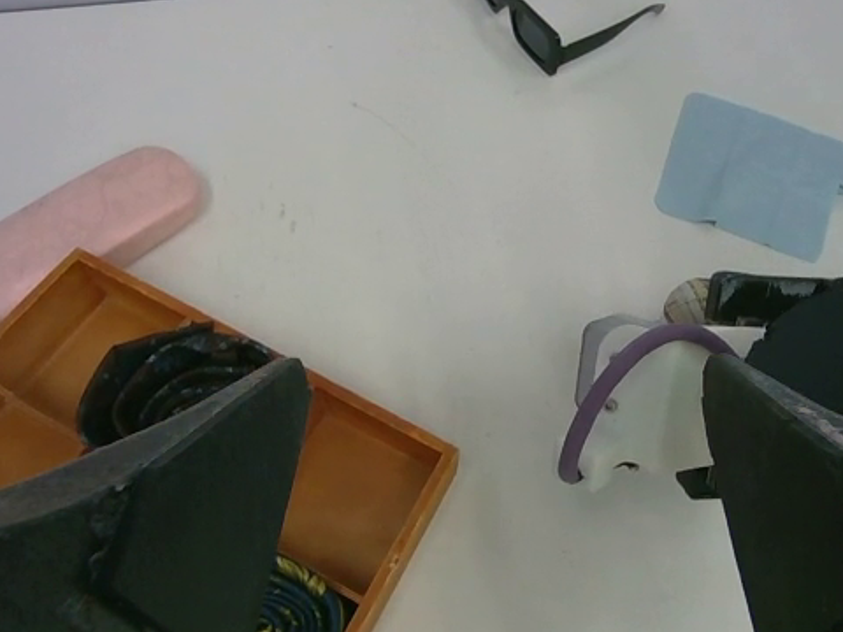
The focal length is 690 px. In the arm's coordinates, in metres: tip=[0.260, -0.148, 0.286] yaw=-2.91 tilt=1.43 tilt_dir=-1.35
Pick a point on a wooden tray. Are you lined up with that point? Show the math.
Wooden tray: pixel (374, 476)
Spot straight below the gripper: (464, 571)
Offset right in the image ≈ -0.054 m
Offset up in the image ≈ 0.052 m
Image right, in the arm's axes = (cos(yaw), sin(yaw)) = (cos(-2.91), sin(-2.91)) = (-0.973, -0.230)
Image up, in the arm's axes = (-sin(yaw), cos(yaw)) = (0.230, -0.973)
Move = offset right × image right + offset up × image up = -0.054 × (-0.973, -0.230) + 0.052 × (0.230, -0.973) = (0.065, -0.038) m
New position = tip + move = (0.260, -0.148) + (0.065, -0.038) = (0.325, -0.186) m
Length of the move = √(0.065² + (-0.038)²) = 0.075 m
Lined up (within 0.02 m)? 0.075 ≥ 0.02, so no
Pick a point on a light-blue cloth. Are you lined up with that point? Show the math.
Light-blue cloth: pixel (745, 171)
Spot straight below the gripper: (464, 571)
Offset right in the image ≈ 0.215 m
Offset up in the image ≈ 0.296 m
Image right, in the arm's axes = (cos(yaw), sin(yaw)) = (cos(-2.91), sin(-2.91)) = (-0.973, -0.230)
Image up, in the arm's axes = (-sin(yaw), cos(yaw)) = (0.230, -0.973)
Move = offset right × image right + offset up × image up = 0.215 × (-0.973, -0.230) + 0.296 × (0.230, -0.973) = (-0.141, -0.337) m
New position = tip + move = (0.260, -0.148) + (-0.141, -0.337) = (0.119, -0.485) m
Length of the move = √((-0.141)² + (-0.337)²) = 0.365 m
Lined up (within 0.02 m)? 0.365 ≥ 0.02, so no
